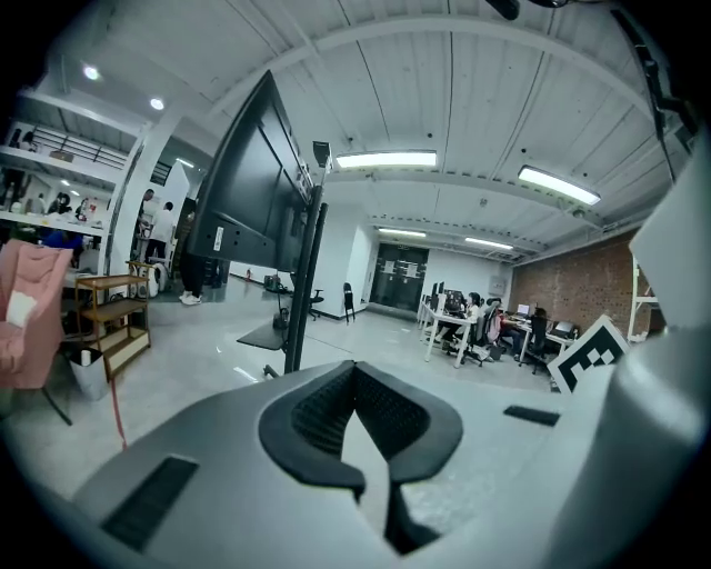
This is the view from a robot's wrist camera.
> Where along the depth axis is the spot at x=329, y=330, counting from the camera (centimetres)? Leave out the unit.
306.7
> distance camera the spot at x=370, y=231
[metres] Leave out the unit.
4.905
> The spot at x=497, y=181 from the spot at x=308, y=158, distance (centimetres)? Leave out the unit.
297.7
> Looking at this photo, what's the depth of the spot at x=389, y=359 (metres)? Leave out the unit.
2.273
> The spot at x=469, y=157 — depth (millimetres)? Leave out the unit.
1626
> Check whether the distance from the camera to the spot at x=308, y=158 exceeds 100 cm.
yes
